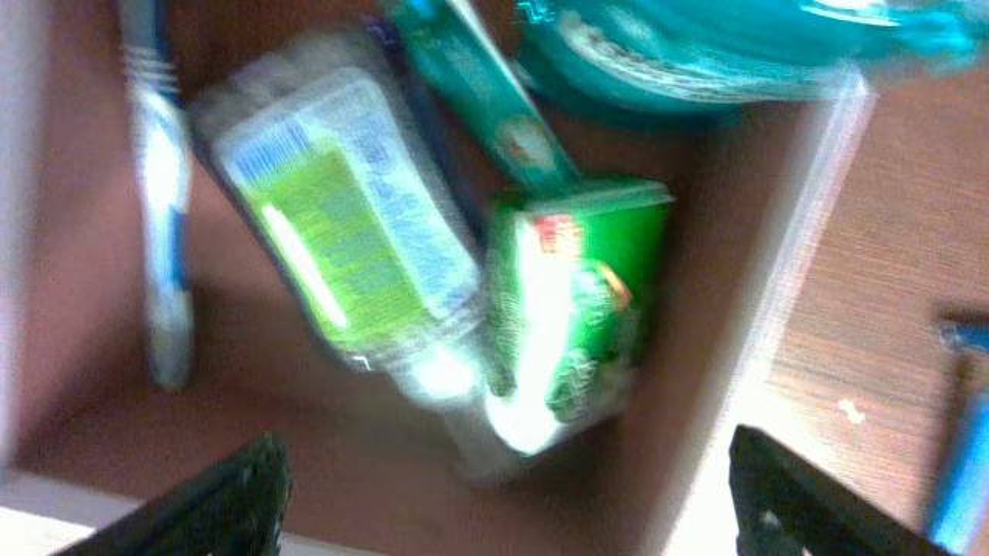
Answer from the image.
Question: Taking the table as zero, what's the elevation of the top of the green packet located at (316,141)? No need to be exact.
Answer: ~2 inches

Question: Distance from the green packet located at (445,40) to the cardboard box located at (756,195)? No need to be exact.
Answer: ~5 inches

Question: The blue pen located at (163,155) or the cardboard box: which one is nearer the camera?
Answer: the cardboard box

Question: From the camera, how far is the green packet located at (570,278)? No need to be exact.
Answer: ~6 inches

